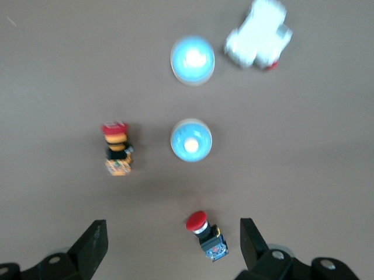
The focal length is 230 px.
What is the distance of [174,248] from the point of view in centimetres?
39.7

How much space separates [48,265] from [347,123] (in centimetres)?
40.5

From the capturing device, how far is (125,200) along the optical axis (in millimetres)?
382

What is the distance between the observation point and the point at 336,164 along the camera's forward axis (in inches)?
14.21

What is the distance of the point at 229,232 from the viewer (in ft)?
1.275

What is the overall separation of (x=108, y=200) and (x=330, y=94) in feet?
1.294

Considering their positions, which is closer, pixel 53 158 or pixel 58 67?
pixel 58 67

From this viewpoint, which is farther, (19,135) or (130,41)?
(19,135)

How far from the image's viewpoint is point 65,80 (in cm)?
34.6

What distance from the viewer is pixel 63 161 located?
14.60 inches

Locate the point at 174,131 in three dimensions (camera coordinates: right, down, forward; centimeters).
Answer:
(-2.1, -1.3, 34.1)

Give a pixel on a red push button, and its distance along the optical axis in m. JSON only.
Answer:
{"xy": [205, 234], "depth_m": 0.359}

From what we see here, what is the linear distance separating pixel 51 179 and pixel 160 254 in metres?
0.228

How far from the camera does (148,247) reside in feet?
1.306

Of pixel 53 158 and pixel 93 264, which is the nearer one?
pixel 93 264

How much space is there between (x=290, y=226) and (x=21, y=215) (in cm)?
46.7

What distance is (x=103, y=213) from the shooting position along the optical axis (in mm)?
387

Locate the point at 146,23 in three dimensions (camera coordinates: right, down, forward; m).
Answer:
(-0.061, -0.172, 0.329)
